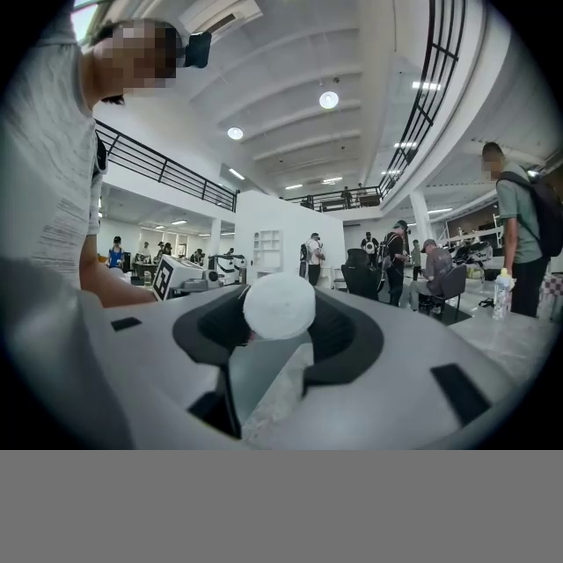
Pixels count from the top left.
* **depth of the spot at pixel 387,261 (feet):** 4.9
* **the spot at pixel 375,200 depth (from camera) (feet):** 14.4
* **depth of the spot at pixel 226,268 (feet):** 11.0
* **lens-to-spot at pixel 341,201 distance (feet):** 16.7
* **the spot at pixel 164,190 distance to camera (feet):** 8.9
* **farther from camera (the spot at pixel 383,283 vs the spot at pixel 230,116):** spot at pixel 230,116
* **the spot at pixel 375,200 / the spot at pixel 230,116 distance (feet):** 20.7
